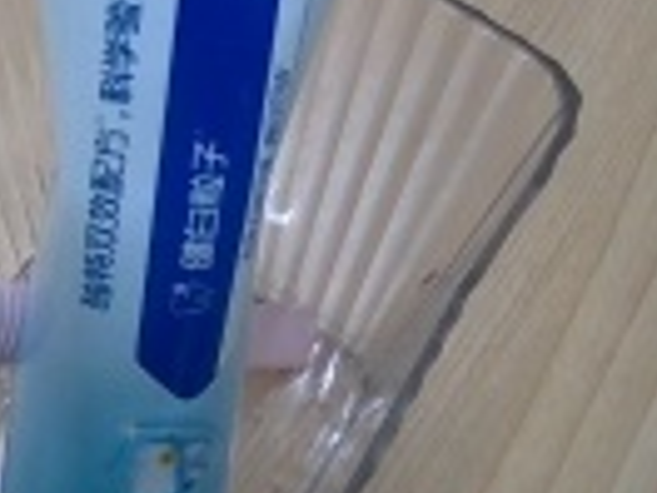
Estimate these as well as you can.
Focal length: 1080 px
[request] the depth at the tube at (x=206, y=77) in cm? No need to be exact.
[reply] 11 centimeters
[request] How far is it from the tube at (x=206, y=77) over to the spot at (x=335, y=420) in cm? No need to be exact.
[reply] 12 centimeters
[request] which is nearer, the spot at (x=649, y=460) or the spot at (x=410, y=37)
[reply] the spot at (x=410, y=37)
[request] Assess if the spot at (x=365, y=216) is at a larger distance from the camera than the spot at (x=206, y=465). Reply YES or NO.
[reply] YES
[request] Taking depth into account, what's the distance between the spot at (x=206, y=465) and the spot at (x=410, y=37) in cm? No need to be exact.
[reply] 6 centimeters
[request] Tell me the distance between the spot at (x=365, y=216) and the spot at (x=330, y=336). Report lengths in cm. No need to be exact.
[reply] 5 centimeters
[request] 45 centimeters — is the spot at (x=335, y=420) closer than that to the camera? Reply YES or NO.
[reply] YES
